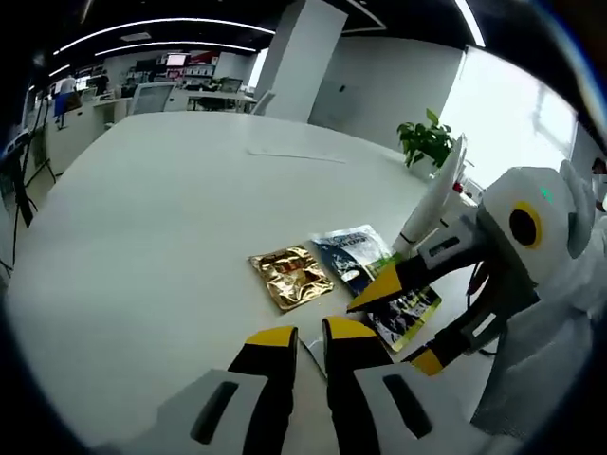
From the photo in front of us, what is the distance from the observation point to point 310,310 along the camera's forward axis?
161 mm

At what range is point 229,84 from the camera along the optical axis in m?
2.69

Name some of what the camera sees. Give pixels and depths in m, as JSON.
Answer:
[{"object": "potted plant", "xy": [424, 140], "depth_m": 0.787}, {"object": "white table", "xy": [142, 218], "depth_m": 0.172}]

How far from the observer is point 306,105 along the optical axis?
2.59 metres

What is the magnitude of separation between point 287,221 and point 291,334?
174 mm

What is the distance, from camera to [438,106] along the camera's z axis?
1771 millimetres

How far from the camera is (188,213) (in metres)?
0.20

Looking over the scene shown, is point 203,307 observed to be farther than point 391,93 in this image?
No

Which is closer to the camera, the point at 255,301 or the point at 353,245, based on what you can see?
the point at 255,301

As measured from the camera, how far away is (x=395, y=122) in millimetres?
2300

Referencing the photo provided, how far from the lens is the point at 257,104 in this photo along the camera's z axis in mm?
1499

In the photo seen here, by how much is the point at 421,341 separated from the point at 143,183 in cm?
40.6

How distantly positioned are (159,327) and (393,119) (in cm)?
300.3

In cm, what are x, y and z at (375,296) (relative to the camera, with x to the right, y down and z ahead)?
(5.0, 5.1, 13.6)

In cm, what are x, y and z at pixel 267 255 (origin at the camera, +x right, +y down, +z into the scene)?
(-3.9, 2.8, 19.6)

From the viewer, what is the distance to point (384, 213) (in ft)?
1.20

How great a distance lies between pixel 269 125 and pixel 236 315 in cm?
75.3

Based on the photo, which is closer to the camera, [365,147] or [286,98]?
[365,147]
